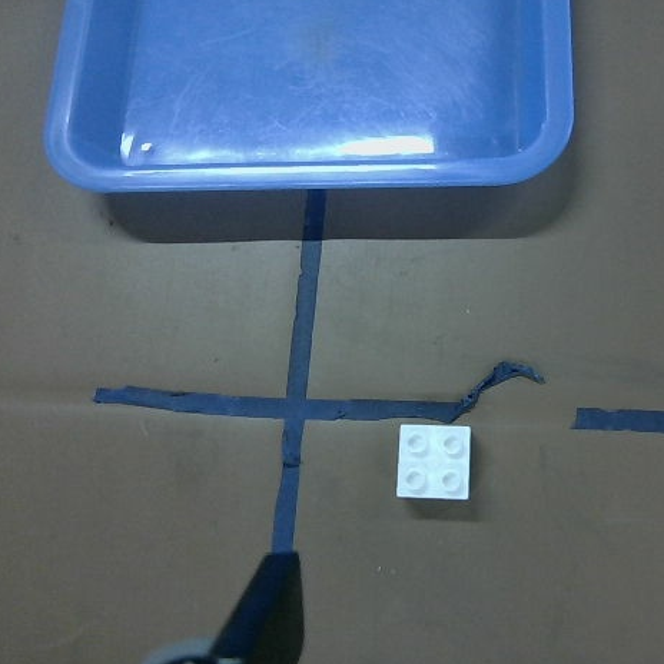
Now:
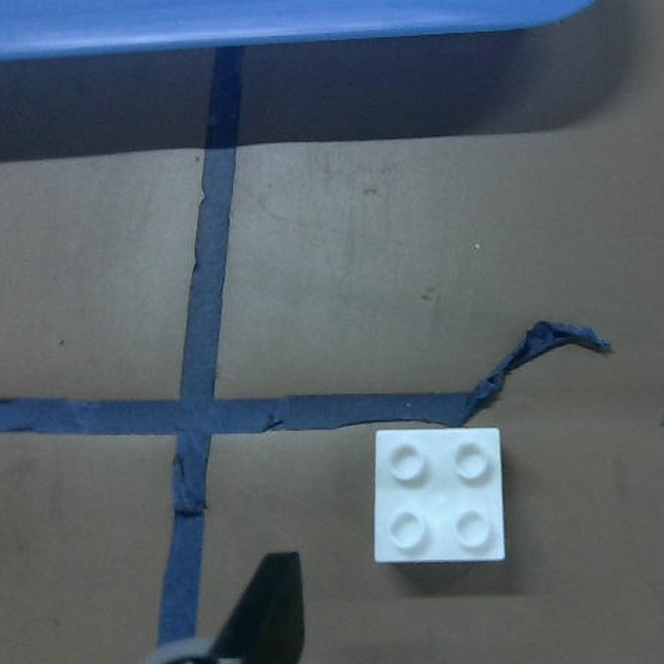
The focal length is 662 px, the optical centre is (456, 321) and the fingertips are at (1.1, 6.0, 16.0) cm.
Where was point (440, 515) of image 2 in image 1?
[433, 473]
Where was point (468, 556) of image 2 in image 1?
[447, 496]
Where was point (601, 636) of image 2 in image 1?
[523, 547]
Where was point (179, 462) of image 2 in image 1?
[285, 435]
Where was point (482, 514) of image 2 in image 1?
[457, 474]
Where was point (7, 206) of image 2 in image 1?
[181, 273]
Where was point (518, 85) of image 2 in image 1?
[500, 206]
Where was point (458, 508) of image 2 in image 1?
[444, 470]
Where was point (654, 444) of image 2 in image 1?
[564, 439]
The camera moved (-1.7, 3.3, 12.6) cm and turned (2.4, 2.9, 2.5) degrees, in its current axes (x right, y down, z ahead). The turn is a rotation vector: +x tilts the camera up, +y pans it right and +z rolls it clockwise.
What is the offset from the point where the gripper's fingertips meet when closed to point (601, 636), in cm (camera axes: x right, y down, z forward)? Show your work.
Same point in image 1: (523, 547)
Lens distortion: small
With the camera's turn undone = (523, 547) rotated by (-2.4, -2.9, -2.5) degrees = (501, 575)
Shift in x = 501 - 601 = -100 px
Pixels from centre = 501 - 456 = 45 px
Depth = (focal length * move right - pixels from centre * move ahead) / shift = (662 * (-1.7) - 45 * 12.6) / (-100) = (-1125.4 - 567) / (-100) = -1692.4 / (-100) = 16.9 cm
Right of the camera = (x - centre x) * depth / focal length = (601 - 456) * 16.9 / 662 = 3.7 cm
Down from the camera = (y - centre y) * depth / focal length = (636 - 321) * 16.9 / 662 = 8.0 cm
Offset = (right, down, depth) - fingertips = (3.7, 8.0, 16.9) - (1.1, 6.0, 16.0) = (2.6, 2.0, 0.9) cm
Is that point where the fingertips would close? no
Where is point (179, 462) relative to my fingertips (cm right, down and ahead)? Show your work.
Same point in image 1: (285, 435)
Lens distortion: small
With the camera's turn undone = (285, 435) rotated by (-2.4, -2.9, -2.5) degrees = (253, 474)
Shift in x = 253 - 179 = 74 px
Pixels from centre = 253 - 456 = -203 px
Depth = (focal length * move right - pixels from centre * move ahead) / shift = (662 * (-1.7) - (-203) * 12.6) / 74 = (-1125.4 - (-2557.8)) / 74 = 1432.4 / 74 = 19.4 cm
Right of the camera = (x - centre x) * depth / focal length = (179 - 456) * 19.4 / 662 = -8.1 cm
Down from the camera = (y - centre y) * depth / focal length = (462 - 321) * 19.4 / 662 = 4.1 cm
Offset = (right, down, depth) - fingertips = (-8.1, 4.1, 19.4) - (1.1, 6.0, 16.0) = (-9.2, -1.9, 3.4) cm
Is that point where the fingertips would close? no
